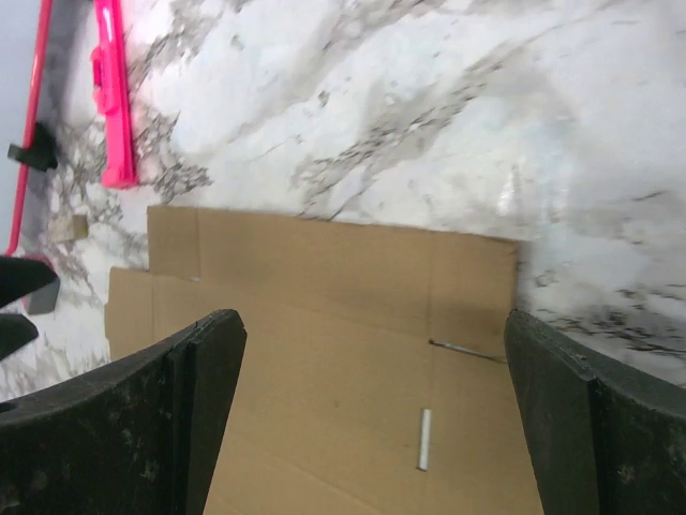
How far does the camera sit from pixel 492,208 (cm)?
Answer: Approx. 18 cm.
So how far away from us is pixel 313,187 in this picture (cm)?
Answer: Approx. 24 cm.
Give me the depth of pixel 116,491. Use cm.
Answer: Approx. 8 cm.
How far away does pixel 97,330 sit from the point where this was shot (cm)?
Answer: Approx. 43 cm.
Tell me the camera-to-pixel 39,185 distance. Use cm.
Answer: Approx. 49 cm.
